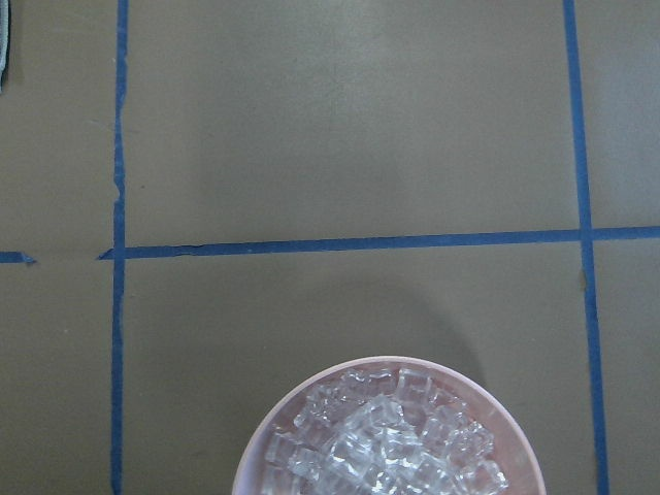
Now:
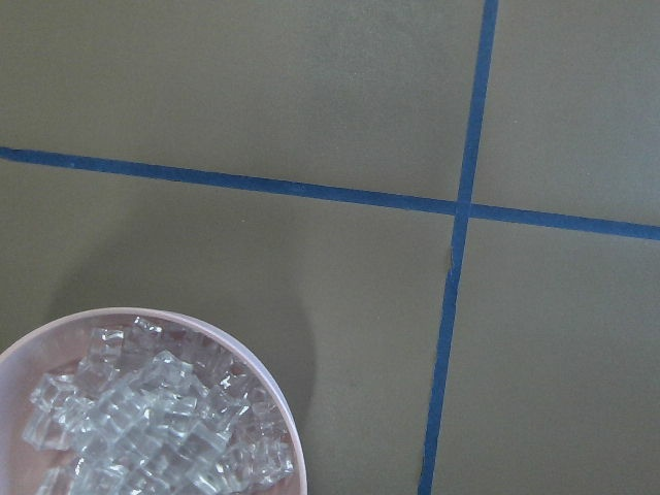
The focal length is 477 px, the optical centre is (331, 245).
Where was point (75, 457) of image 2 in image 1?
out of view
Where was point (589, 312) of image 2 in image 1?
out of view
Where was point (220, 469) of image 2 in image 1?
out of view
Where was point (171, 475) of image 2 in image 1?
out of view
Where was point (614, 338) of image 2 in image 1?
out of view
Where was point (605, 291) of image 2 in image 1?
out of view
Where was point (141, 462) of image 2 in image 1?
out of view
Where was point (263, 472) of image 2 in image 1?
out of view
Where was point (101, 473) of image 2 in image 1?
out of view
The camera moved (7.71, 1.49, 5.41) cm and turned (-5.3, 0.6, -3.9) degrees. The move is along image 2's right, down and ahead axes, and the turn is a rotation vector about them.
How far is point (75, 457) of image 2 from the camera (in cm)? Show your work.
In image 1: out of view, so can't triangulate
Estimated depth ≈ 31.5 cm
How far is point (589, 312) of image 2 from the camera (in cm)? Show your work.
In image 1: out of view, so can't triangulate
Estimated depth ≈ 35.2 cm
